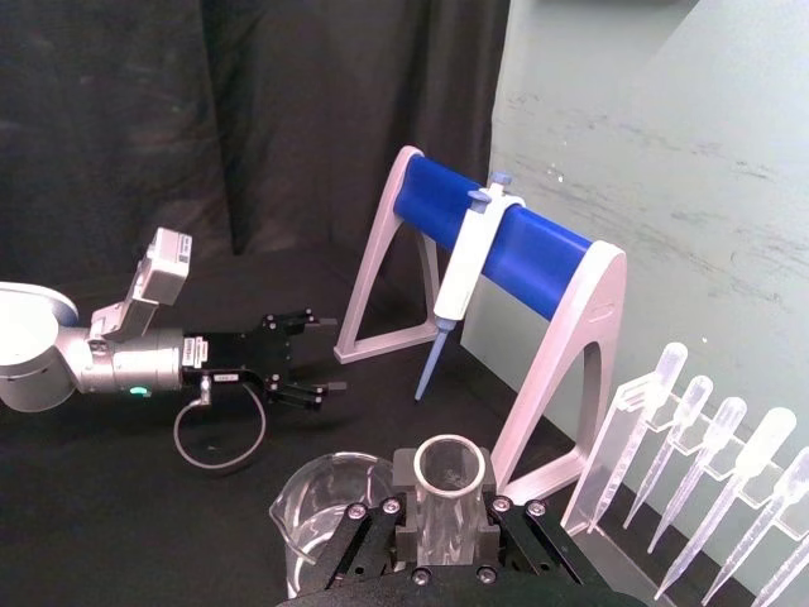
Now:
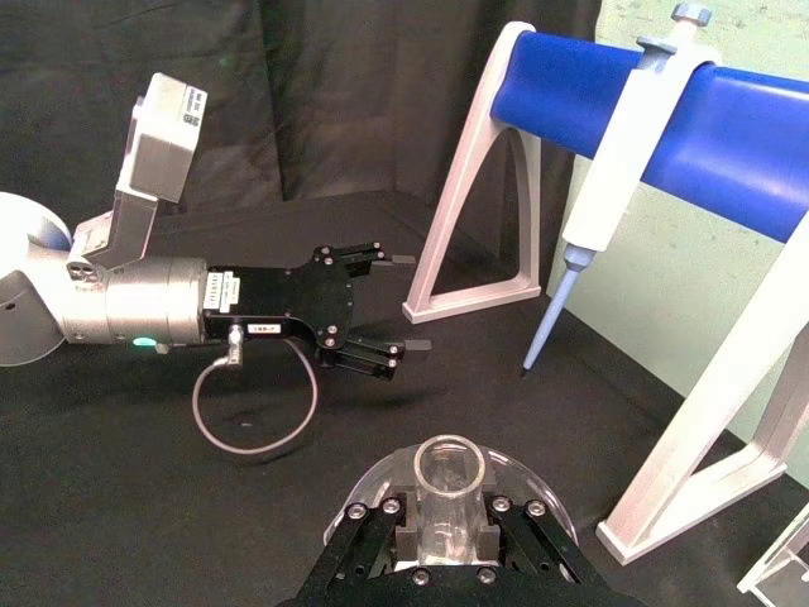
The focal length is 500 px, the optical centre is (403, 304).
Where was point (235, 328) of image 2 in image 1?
[205, 378]
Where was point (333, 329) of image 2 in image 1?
[276, 377]
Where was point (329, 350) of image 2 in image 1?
[273, 392]
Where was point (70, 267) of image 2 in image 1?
[90, 343]
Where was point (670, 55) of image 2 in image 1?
[487, 203]
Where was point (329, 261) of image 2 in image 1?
[273, 325]
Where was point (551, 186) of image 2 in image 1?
hidden
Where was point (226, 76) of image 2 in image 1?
[186, 158]
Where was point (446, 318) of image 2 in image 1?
[367, 358]
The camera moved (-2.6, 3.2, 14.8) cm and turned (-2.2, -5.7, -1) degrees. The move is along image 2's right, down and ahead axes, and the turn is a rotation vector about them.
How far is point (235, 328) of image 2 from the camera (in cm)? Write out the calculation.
Match in image 1: (205, 378)
Lens distortion: small
Without the rotation = (205, 378) rotated by (2.2, 5.7, 1) degrees = (260, 353)
Shift in x = 260 − 235 = 25 px
Pixels from centre = 260 − 403 = -143 px
Depth = (focal length × move right − pixels from centre × move ahead) ÷ shift = (500 × (-2.6) − (-143) × 14.8) ÷ 25 = (-1300 − (-2116.4)) ÷ 25 = 816.4 ÷ 25 = 32.7 cm
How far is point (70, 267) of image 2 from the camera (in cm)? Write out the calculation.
Match in image 1: (90, 343)
Lens distortion: small
Without the rotation = (90, 343) rotated by (2.2, 5.7, 1) degrees = (155, 317)
Shift in x = 155 − 70 = 85 px
Pixels from centre = 155 − 403 = -248 px
Depth = (focal length × move right − pixels from centre × move ahead) ÷ shift = (500 × (-2.6) − (-248) × 14.8) ÷ 85 = (-1300 − (-3670.4)) ÷ 85 = 2370.4 ÷ 85 = 27.9 cm
